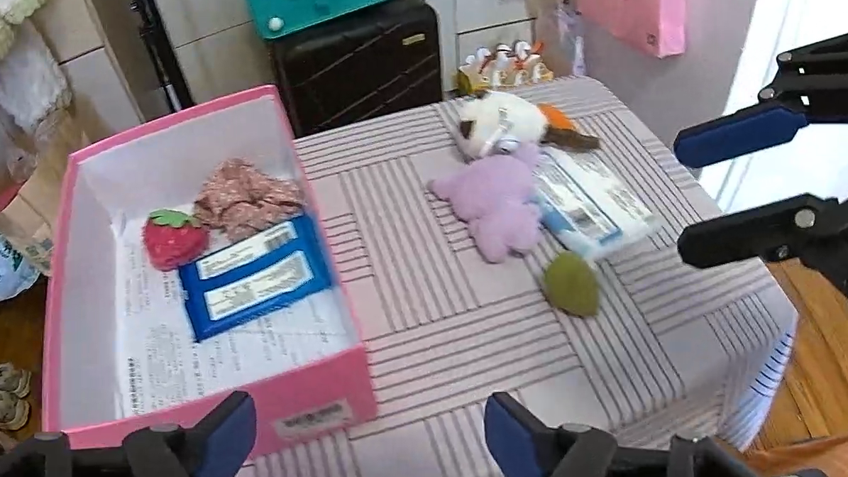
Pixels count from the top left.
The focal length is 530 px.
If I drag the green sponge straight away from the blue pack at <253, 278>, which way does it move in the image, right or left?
right
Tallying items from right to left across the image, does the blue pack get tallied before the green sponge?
no
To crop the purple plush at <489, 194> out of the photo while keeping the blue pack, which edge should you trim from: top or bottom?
top
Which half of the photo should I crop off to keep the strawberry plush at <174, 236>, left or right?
right
